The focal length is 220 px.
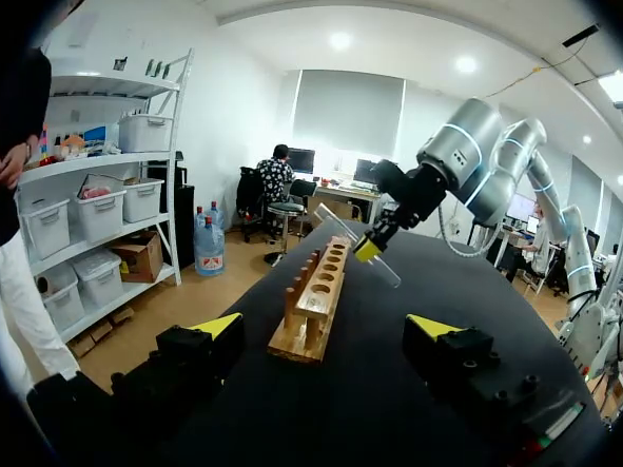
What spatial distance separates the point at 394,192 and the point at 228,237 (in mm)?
2560

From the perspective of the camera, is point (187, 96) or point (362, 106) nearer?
point (187, 96)

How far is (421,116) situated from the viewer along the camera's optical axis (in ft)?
7.832

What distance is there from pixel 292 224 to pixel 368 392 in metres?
2.796

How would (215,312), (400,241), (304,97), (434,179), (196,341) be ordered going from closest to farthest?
(196,341)
(434,179)
(400,241)
(215,312)
(304,97)

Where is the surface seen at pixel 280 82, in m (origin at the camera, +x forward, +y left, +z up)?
(2.790, 0.494, 2.283)

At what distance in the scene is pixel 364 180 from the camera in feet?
9.124

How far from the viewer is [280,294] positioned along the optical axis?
378 mm

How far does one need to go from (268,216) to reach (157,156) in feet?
5.181

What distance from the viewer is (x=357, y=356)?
25.1 cm

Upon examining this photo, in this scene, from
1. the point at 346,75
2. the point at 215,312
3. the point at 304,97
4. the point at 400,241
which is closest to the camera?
the point at 400,241

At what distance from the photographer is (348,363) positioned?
0.239 metres

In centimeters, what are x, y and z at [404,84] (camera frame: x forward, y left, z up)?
(230.9, -121.5, 201.5)

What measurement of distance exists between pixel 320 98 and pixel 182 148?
1990mm

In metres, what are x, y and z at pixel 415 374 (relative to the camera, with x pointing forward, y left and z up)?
(0.216, -0.130, -0.179)

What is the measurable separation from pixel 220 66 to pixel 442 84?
104.76 inches

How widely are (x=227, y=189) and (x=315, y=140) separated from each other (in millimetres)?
1374

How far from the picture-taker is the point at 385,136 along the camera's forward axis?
2615 mm

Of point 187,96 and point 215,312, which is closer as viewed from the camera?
point 215,312

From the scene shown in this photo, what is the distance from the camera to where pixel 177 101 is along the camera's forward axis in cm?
107.5

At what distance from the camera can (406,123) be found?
248.6cm

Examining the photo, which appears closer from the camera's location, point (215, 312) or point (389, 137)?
point (215, 312)

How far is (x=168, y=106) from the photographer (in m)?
1.395
